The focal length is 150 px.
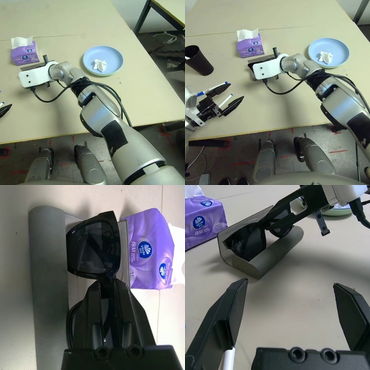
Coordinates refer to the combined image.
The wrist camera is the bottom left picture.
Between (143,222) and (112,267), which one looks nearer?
(112,267)

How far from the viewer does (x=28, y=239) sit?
134mm

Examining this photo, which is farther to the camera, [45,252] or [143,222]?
[143,222]

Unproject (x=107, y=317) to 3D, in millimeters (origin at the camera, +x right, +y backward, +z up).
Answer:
(12, -117, -30)

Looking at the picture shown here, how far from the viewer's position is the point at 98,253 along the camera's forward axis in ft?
0.42

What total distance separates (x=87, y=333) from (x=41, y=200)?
0.13 meters

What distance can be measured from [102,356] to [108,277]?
70 mm

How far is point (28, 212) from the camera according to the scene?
0.13 meters

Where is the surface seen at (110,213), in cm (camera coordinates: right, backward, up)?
(1.6, -13.2, 5.5)

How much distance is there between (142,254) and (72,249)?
13.6cm

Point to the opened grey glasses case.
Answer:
(50,285)

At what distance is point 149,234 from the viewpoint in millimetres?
227

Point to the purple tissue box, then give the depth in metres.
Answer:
[148, 250], 0.228 metres

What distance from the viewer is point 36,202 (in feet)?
0.46

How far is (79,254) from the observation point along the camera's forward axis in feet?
0.44

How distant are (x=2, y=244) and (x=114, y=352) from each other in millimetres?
112

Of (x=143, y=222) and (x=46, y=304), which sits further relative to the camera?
(x=143, y=222)

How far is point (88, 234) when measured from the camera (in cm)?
13.4

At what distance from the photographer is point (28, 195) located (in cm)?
13.2
